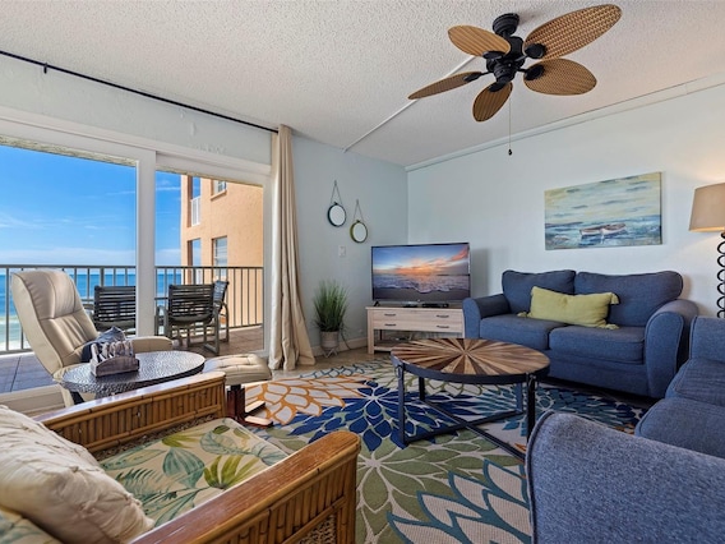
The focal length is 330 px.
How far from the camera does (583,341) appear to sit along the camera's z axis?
2.46 meters

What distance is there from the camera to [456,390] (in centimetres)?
266

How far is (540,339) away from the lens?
8.79ft

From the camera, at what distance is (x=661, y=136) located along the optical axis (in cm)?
289

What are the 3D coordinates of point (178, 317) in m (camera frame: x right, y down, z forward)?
(-1.94, 0.48, 3.50)

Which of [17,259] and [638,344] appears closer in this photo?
[638,344]

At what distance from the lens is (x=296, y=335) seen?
3.48 meters

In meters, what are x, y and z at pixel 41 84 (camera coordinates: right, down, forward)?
(-2.25, -1.31, 2.32)

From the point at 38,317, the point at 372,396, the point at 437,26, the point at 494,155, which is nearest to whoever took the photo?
the point at 38,317

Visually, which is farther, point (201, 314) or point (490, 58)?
point (201, 314)

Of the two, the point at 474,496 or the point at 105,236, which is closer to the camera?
the point at 474,496

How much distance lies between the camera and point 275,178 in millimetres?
3464

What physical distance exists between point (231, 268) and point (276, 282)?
1.80 metres

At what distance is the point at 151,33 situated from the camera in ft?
6.69

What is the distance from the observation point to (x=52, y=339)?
67.7 inches

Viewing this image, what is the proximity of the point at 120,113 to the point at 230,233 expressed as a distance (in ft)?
9.74

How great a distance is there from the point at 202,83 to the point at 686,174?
3.98 metres

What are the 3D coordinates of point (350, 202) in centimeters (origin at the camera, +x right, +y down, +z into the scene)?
(-15, -88, 423)

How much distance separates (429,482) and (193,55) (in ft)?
9.57

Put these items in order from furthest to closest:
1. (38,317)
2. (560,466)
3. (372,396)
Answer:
(372,396) → (38,317) → (560,466)

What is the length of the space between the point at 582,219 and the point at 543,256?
1.68ft

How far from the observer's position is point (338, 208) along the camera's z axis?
4107 mm

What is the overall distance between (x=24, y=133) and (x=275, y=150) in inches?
73.6
